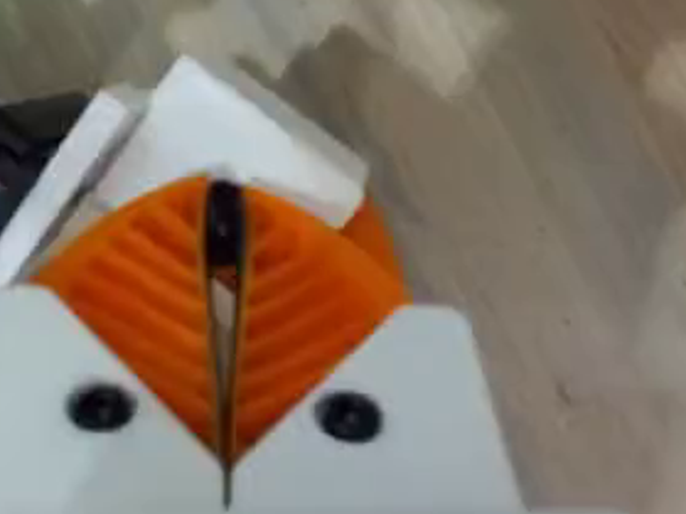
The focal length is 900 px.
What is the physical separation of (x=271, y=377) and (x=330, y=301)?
2.1cm

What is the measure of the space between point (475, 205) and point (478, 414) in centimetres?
25.4

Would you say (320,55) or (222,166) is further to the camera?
(320,55)

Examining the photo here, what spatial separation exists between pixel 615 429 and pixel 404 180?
0.429 ft

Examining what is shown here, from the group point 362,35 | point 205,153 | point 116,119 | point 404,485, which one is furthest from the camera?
point 362,35

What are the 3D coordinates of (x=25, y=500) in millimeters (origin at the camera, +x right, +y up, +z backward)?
(-37, -28, -103)

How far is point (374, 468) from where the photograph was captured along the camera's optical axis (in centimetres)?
11.1

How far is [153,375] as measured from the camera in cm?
12.7

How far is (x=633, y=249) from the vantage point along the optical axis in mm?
366

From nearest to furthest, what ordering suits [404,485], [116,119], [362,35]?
[404,485], [116,119], [362,35]

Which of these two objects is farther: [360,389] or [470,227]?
[470,227]

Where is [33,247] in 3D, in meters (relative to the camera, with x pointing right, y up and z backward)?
(-0.068, 0.002, -0.192)

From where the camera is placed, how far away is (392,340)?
132 millimetres

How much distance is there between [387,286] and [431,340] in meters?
0.02

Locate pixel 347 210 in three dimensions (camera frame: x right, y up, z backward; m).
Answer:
(0.001, 0.011, -0.212)

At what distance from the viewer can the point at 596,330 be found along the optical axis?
0.38 meters

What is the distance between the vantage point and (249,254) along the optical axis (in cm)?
15.6

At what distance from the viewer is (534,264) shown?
374mm

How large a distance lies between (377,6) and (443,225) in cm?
9.2

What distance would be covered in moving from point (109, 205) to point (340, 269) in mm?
74

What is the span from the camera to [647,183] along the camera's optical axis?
35.7 cm

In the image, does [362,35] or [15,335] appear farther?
[362,35]

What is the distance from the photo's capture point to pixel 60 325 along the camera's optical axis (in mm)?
127
